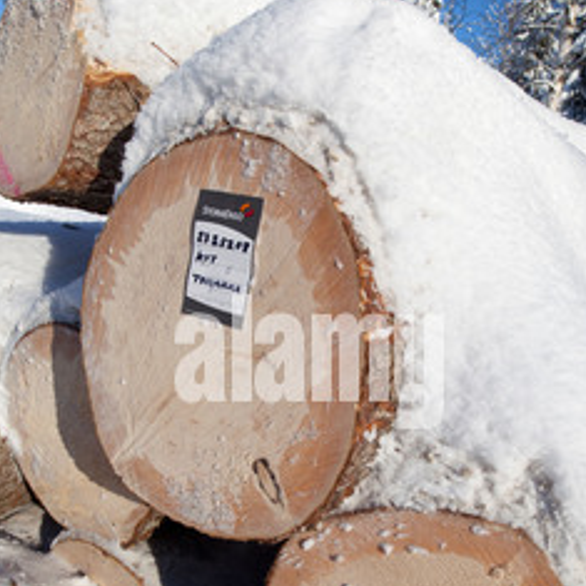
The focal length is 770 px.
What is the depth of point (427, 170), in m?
0.651
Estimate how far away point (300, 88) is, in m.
0.659
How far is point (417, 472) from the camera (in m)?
0.641
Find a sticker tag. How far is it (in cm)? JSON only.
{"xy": [223, 255], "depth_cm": 67.8}
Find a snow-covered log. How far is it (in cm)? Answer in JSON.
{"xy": [213, 362], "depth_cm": 69.4}
